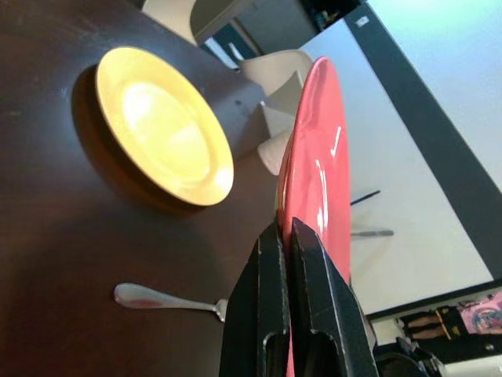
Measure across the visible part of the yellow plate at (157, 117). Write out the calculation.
Physical size ≈ 20.7 cm
Endpoints: (108, 53), (221, 200)
Size in the image = √((221 − 108)² + (200 − 53)²) = 185 px
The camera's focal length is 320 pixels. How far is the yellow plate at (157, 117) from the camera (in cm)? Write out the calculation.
Depth = focal length × physical size ÷ size in the image = 320 × 20.7 ÷ 185 = 35.8 cm
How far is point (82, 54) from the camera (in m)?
0.325
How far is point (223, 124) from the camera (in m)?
0.556
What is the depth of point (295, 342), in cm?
7.2
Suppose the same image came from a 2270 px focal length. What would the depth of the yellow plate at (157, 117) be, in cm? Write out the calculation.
Depth = focal length × physical size ÷ size in the image = 2270 × 20.7 ÷ 185 = 254.0 cm
